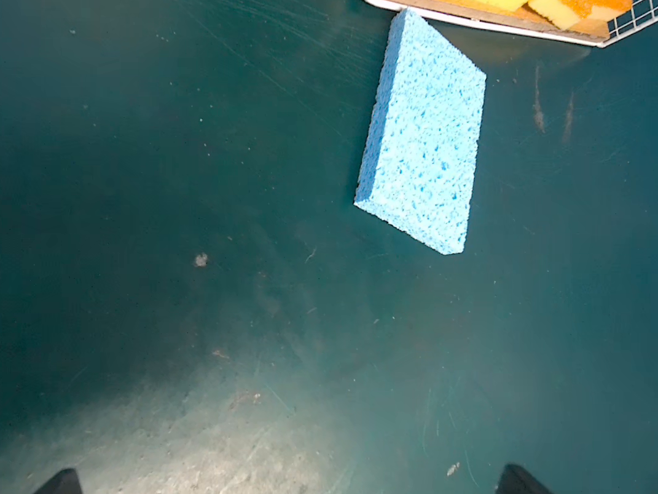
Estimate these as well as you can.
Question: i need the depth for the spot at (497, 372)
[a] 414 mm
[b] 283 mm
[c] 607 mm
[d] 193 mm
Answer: [b]

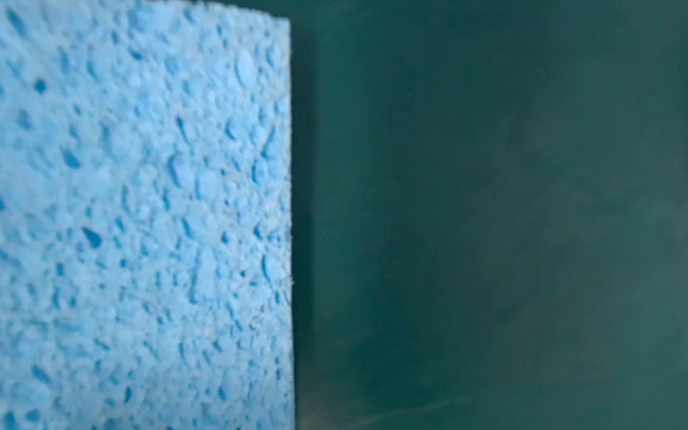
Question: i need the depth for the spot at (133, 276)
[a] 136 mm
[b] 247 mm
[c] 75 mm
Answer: [c]

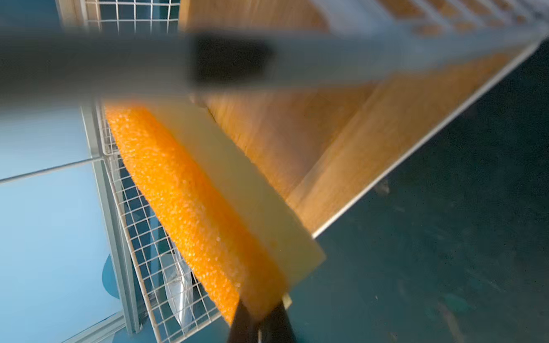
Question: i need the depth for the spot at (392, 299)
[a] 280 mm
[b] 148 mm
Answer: [b]

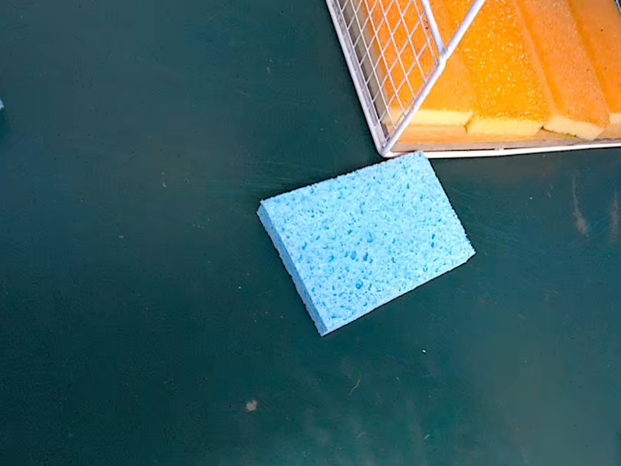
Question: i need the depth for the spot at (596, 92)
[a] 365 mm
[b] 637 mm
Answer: [a]

